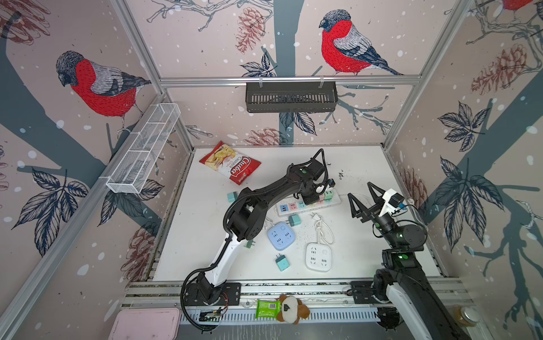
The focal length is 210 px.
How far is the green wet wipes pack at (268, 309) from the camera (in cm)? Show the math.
Actual size ≈ 8.5 cm
Endpoints: (256, 309), (281, 309)
Apparent size = 281 - 256 = 25 px
Depth = focal length × actual size / apparent size = 210 × 8.5 / 25 = 71.4 cm
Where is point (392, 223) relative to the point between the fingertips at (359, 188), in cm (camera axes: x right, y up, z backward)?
7.6, -10.0, 6.9
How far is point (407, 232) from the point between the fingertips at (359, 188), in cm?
19.3
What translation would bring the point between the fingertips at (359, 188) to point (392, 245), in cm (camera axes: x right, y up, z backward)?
7.3, -16.4, 7.7
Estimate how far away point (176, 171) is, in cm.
114.5
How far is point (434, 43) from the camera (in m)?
0.84
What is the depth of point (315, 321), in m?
0.70
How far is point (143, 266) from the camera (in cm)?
85.5
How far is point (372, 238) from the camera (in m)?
0.70
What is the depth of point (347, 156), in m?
1.19
